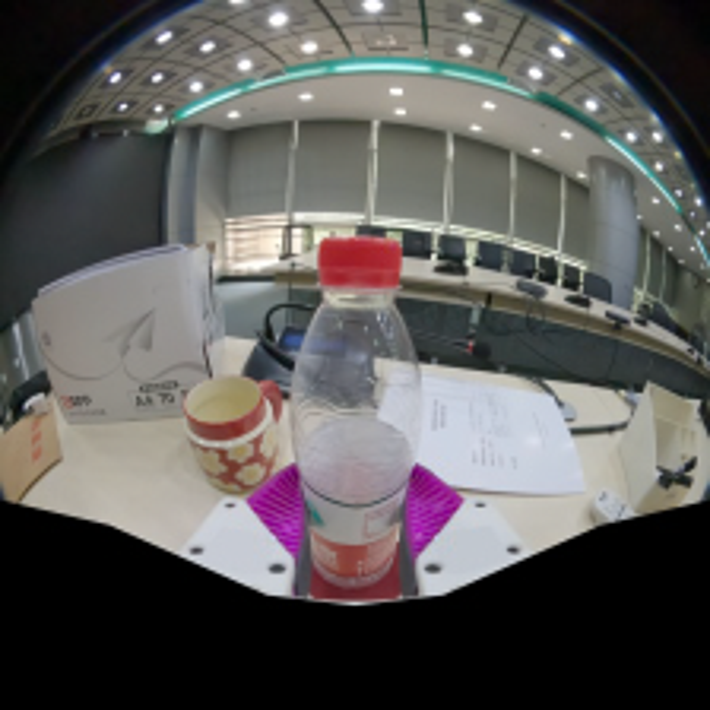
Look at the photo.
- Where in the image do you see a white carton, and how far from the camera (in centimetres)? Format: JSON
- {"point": [128, 334], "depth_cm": 24.3}
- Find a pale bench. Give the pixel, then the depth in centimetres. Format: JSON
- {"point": [144, 477], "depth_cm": 21.7}
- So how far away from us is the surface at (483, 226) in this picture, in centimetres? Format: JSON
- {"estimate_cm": 419.7}
